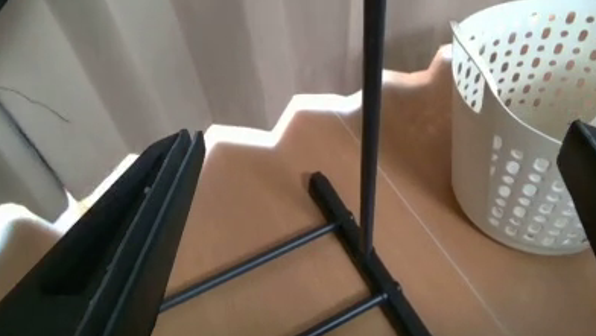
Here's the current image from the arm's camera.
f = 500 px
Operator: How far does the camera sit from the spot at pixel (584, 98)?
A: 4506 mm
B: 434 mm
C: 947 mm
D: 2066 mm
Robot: C
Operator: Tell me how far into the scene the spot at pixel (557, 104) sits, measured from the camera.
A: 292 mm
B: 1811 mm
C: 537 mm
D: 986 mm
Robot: D
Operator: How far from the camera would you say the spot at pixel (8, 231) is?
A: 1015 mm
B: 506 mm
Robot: A
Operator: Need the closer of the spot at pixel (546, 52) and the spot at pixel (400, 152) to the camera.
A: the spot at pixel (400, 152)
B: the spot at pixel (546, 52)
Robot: B
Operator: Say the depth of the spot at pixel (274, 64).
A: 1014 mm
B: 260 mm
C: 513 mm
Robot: A
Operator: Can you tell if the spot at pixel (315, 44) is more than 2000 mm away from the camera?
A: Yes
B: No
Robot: B
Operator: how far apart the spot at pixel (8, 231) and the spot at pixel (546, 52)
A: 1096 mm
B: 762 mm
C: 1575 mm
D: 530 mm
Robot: A
